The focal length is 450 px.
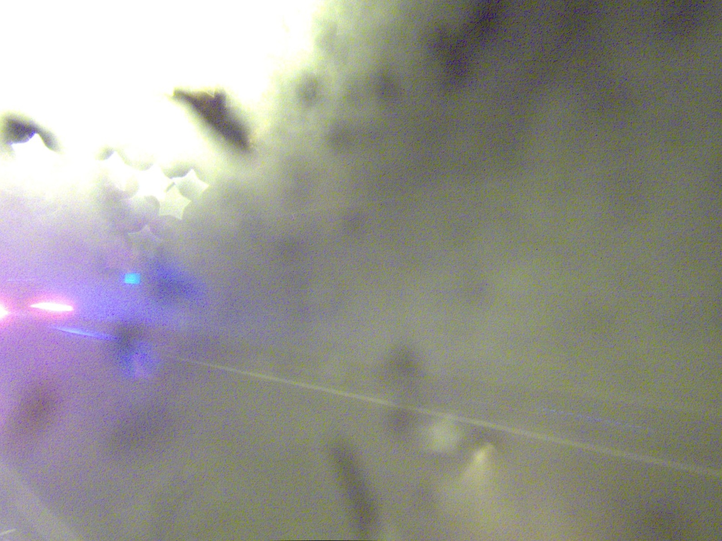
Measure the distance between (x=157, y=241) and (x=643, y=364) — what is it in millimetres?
10839

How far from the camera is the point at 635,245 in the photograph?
5.33m

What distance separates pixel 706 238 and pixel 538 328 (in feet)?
6.31

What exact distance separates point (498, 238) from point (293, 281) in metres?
3.98

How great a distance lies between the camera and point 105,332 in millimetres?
7888

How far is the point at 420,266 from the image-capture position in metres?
6.93

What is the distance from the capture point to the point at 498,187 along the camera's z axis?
6222mm

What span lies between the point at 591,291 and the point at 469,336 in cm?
160

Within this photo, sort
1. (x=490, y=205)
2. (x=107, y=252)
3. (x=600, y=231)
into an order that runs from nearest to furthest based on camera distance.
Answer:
1. (x=600, y=231)
2. (x=490, y=205)
3. (x=107, y=252)

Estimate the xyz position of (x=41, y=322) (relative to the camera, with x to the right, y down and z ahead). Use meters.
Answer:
(-5.36, 0.84, 7.18)

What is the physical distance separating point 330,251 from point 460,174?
269cm

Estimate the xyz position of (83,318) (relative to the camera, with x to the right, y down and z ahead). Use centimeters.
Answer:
(-495, 83, 768)

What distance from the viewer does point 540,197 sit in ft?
19.4

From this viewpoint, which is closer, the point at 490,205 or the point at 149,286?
the point at 490,205

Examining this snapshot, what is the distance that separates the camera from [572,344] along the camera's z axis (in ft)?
18.3

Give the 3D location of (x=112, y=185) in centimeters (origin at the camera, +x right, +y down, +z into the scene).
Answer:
(-728, -240, 1261)

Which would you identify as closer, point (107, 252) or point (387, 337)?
point (387, 337)

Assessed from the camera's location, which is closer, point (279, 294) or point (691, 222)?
point (691, 222)

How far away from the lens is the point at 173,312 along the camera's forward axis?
11192mm

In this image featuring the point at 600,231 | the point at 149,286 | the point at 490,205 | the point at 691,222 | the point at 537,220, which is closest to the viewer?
the point at 691,222

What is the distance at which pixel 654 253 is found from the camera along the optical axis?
5218mm

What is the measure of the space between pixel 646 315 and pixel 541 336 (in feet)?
3.70

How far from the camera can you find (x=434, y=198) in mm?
6785
